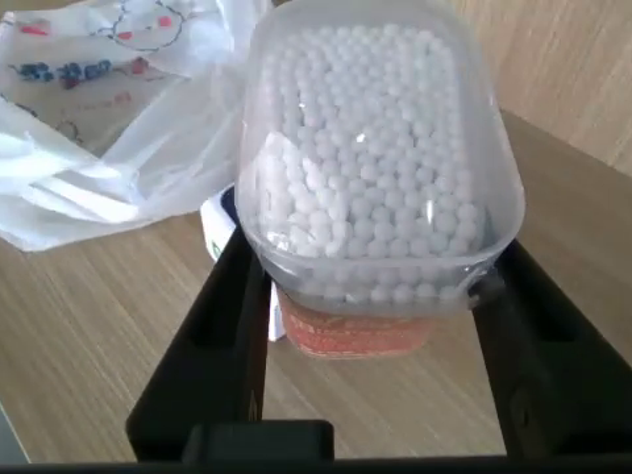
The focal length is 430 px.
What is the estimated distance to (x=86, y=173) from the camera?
25.8 cm

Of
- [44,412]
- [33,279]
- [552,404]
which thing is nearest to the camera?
[552,404]

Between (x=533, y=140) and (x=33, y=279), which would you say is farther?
(x=533, y=140)

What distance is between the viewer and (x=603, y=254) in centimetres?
32.7

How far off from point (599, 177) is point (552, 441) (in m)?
0.388

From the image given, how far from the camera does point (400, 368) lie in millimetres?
276

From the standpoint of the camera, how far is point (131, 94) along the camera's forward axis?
44.4cm

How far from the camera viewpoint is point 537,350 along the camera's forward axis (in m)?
0.077

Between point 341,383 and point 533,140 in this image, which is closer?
point 341,383

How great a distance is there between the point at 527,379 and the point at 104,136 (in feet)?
1.384

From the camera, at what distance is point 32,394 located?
0.886 ft

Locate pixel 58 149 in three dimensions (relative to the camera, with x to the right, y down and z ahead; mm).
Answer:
(-159, -54, 267)

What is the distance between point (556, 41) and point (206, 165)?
31.3cm

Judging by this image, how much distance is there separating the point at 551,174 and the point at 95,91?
0.455 meters

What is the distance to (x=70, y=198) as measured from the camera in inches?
10.52

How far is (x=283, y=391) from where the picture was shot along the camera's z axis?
268mm

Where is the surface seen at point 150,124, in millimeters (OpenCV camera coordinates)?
(-106, -72, 277)

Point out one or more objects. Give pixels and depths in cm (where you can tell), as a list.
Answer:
- shopping bag (80,119): 42.2 cm
- scanner (221,220): 26.6 cm
- cotton swab tub (377,157)
- counter (605,237): 33.8 cm
